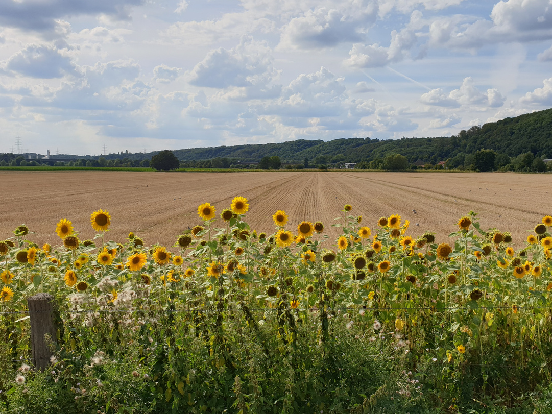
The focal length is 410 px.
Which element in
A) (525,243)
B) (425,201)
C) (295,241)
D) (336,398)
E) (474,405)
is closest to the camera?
(336,398)

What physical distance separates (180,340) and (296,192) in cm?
3691

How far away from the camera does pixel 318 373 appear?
3404mm

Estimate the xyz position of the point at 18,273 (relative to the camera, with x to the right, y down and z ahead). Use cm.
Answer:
(-290, 75, 480)

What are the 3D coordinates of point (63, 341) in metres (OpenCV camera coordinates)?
(-1.89, 1.20, 3.82)

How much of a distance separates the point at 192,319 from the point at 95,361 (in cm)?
83

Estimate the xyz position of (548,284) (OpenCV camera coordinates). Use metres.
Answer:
(3.37, 0.95, 5.06)

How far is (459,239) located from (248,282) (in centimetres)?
240

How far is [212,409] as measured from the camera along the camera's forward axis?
327cm

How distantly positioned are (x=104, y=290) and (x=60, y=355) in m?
0.64

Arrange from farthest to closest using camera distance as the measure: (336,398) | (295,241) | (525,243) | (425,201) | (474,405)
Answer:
1. (425,201)
2. (525,243)
3. (295,241)
4. (474,405)
5. (336,398)

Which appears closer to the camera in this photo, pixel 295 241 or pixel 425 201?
pixel 295 241

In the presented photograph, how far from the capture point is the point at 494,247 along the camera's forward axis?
556 centimetres

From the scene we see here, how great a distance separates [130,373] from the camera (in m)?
3.17

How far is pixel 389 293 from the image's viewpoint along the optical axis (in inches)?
196

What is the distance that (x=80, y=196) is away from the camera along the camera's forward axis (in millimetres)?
37254

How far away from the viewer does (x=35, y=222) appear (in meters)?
22.3

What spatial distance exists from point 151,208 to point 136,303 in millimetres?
25846

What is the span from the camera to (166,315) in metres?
3.49

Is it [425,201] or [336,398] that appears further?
[425,201]

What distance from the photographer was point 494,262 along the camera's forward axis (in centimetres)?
455

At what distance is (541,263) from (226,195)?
32.5 meters

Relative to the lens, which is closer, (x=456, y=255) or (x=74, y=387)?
(x=74, y=387)
